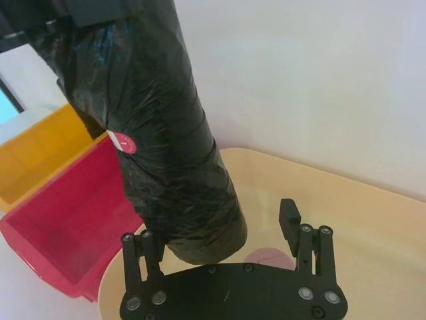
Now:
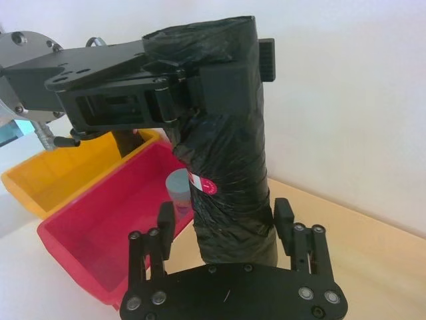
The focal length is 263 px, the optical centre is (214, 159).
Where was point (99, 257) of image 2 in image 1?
[74, 247]
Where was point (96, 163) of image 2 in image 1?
[70, 150]
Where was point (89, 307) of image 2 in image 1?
[64, 300]
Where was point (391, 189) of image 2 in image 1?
[375, 147]
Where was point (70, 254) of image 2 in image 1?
[33, 247]
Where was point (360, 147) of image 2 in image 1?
[338, 103]
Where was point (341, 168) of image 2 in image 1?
[321, 129]
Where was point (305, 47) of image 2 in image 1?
out of view
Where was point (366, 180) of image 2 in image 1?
[348, 140]
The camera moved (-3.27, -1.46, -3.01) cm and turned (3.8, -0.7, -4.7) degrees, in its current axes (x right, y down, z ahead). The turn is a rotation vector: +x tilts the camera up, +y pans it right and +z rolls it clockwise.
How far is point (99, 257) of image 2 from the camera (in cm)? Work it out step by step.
Match in image 1: (74, 247)
Lens distortion: small
Corrected for the turn = (74, 247) rotated by (-3.8, 0.7, 4.7) degrees = (67, 254)
Disparity in x = 67 - 99 = -32 px
Pixels from centre = 67 - 214 = -147 px
Depth = (focal length × move right - pixels from centre × move ahead) / disparity = (263 × (-3.27) - (-147) × (-3.01)) / (-32) = (-860.01 - 442.47) / (-32) = -1302.48 / (-32) = 40.7 cm
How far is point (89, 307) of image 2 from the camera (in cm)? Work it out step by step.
Match in image 1: (64, 300)
Lens distortion: small
Corrected for the turn = (64, 300) rotated by (-3.8, 0.7, 4.7) degrees = (51, 309)
Disparity in x = 51 - 89 = -38 px
Pixels from centre = 51 - 214 = -163 px
Depth = (focal length × move right - pixels from centre × move ahead) / disparity = (263 × (-3.27) - (-163) × (-3.01)) / (-38) = (-860.01 - 490.63) / (-38) = -1350.64 / (-38) = 35.5 cm
